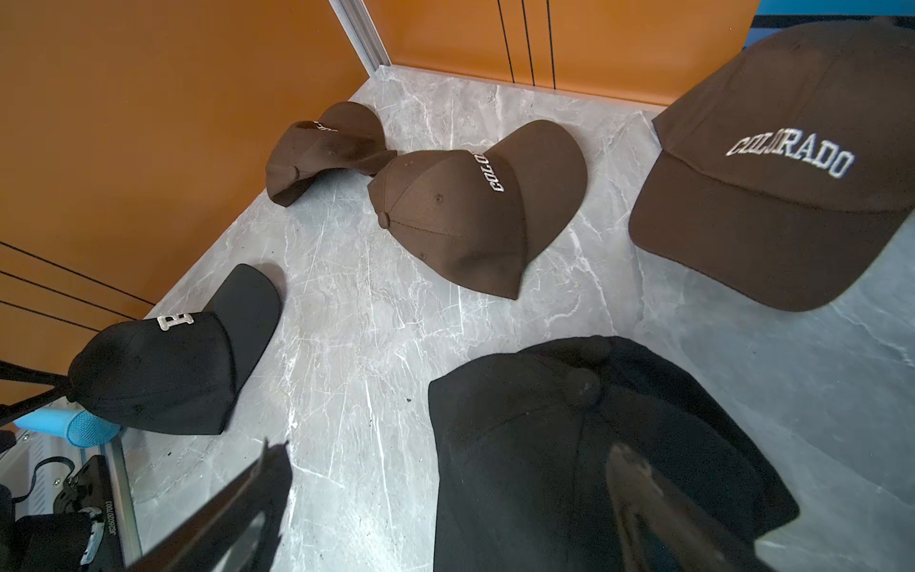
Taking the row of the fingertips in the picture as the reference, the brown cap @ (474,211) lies above it.
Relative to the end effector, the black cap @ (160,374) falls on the left.
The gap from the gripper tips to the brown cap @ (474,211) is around 23.3 centimeters.
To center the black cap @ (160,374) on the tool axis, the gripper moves 32.6 centimeters to the left and 16.3 centimeters down.
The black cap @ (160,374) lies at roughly 36.1 centimeters from the camera.
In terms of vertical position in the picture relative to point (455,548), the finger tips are further up.
